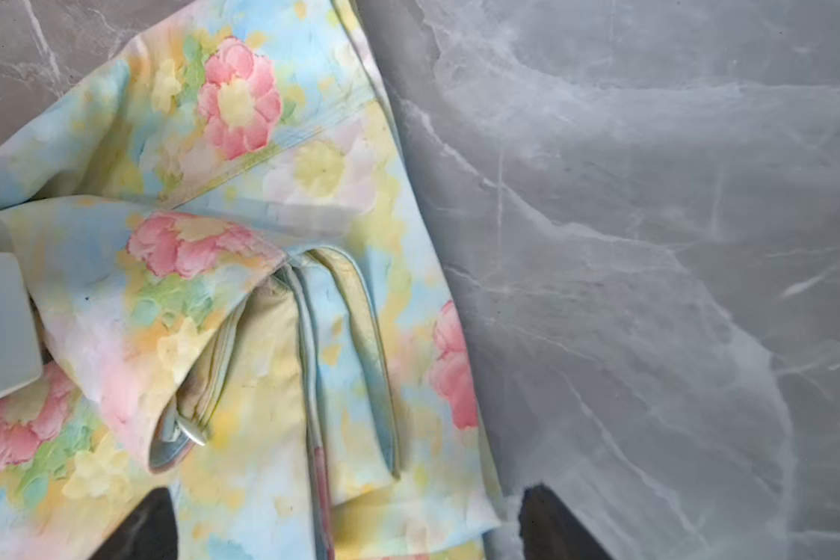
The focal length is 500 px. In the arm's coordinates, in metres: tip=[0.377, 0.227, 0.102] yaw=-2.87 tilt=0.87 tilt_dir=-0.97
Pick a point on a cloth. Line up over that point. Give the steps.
Cloth: pixel (178, 256)
Going straight down, the gripper lands at: (427, 472)
Gap right in the image ≈ -0.075 m
Gap up in the image ≈ 0.066 m
Image right, in the arm's axes = (cos(yaw), sin(yaw)) = (cos(-2.87), sin(-2.87)) = (-0.963, -0.268)
Image up, in the arm's axes = (-sin(yaw), cos(yaw)) = (0.268, -0.963)
Move = gap right · image right + gap up · image up = -0.075 · (-0.963, -0.268) + 0.066 · (0.268, -0.963) = (0.090, -0.043) m
New position = tip + move = (0.377, 0.227) + (0.090, -0.043) = (0.467, 0.184) m
Length of the move = √(0.090² + (-0.043)²) = 0.100 m
Lined up already (within 0.02 m)? 0.100 ≥ 0.02, so no
